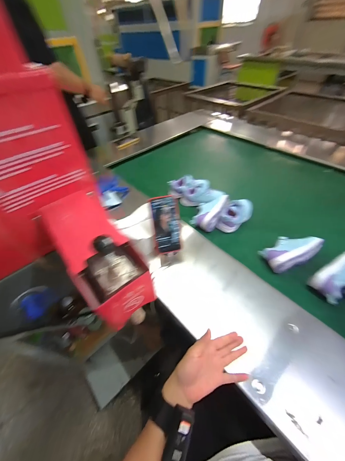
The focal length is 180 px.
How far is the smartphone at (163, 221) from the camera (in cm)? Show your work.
Edges: (162, 196), (170, 253)
Real size parallel to the image plane ≈ 16.5 cm
Apparent size = √((170 − 162)² + (253 − 196)²) = 58 px
Distance from the camera = focal length × real size / apparent size = 180 × 16.5 / 58 = 51.2 cm
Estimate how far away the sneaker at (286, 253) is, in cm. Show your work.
Edges: (267, 264), (322, 238)
Real size parallel to the image plane ≈ 18.0 cm
Apparent size = √((322 − 267)² + (264 − 238)²) = 61 px
Distance from the camera = focal length × real size / apparent size = 180 × 18.0 / 61 = 53.1 cm
